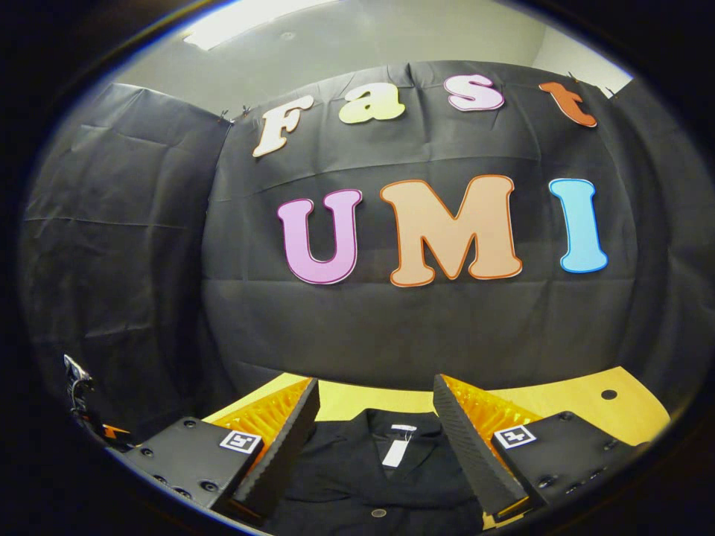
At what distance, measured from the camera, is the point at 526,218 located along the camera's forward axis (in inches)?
20.68

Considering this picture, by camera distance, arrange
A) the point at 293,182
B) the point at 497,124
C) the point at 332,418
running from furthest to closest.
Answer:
1. the point at 293,182
2. the point at 497,124
3. the point at 332,418

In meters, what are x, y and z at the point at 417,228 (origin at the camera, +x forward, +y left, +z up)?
(0.628, -0.157, 0.122)

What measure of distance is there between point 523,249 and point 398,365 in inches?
19.67

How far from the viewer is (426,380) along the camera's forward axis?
609mm

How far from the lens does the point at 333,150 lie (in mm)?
727

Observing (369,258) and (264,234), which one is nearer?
(369,258)

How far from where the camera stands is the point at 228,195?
903mm

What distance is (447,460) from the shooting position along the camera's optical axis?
0.267 meters

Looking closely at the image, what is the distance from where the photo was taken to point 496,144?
0.546m

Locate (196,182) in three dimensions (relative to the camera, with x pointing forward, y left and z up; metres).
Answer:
(0.892, 0.744, 0.468)

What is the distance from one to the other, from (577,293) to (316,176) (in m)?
0.874

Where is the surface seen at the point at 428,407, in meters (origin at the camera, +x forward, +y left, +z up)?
(0.487, -0.171, -0.380)

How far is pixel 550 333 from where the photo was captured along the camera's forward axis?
488 mm

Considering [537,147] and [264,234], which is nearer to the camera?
[537,147]

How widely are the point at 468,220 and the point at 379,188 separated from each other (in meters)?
0.264

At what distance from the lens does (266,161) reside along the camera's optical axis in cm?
83.5

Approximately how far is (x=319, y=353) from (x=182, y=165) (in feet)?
3.580

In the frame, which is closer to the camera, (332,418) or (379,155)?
(332,418)

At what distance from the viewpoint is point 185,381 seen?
2.420 feet

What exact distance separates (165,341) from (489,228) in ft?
3.924

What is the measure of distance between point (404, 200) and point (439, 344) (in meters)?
0.451

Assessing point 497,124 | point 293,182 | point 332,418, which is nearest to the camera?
point 332,418
